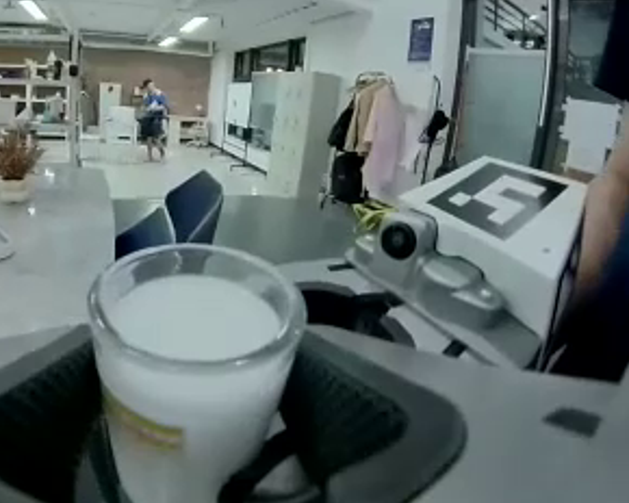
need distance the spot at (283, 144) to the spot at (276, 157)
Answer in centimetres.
25.6 centimetres

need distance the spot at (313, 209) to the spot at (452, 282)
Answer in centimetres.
405.1 centimetres

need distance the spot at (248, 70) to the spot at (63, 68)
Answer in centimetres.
375.4 centimetres

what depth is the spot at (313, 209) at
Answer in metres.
4.171 metres

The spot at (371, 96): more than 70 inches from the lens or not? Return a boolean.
true

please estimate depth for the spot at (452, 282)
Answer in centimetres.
15.6 centimetres

